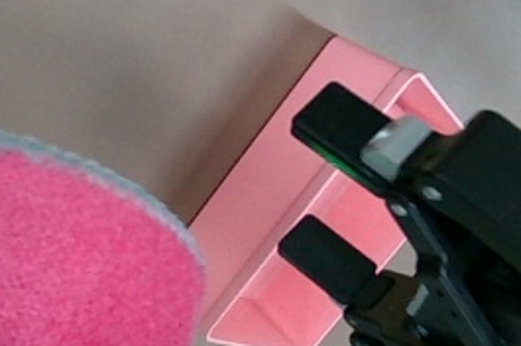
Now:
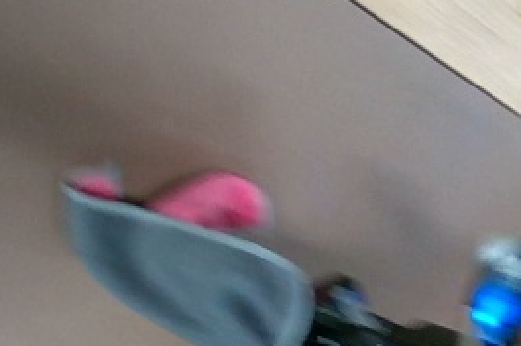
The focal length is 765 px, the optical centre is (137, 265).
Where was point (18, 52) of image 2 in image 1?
out of view
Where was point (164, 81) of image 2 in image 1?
out of view
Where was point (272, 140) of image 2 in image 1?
out of view
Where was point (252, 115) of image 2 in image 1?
out of view
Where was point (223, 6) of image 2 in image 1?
out of view
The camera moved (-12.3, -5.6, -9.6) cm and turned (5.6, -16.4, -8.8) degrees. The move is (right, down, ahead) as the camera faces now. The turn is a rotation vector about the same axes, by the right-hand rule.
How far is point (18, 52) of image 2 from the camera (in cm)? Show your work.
In image 1: out of view, so can't triangulate
Estimated depth: about 47.2 cm
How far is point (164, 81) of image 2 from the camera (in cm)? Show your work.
In image 1: out of view, so can't triangulate
Estimated depth: about 51.5 cm
